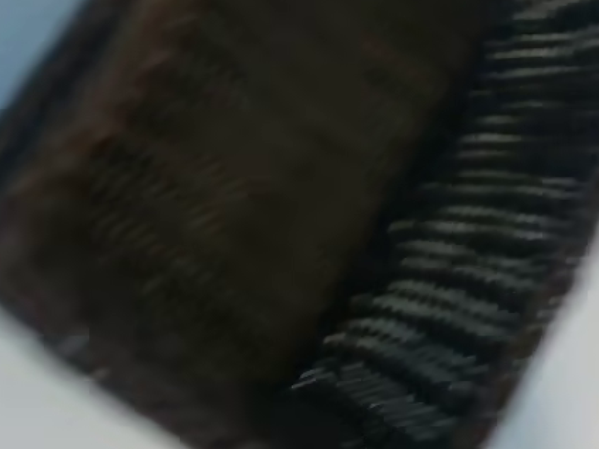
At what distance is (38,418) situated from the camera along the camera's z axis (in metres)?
0.242

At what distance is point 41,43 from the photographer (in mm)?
243

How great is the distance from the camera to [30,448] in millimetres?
241

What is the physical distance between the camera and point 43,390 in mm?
243
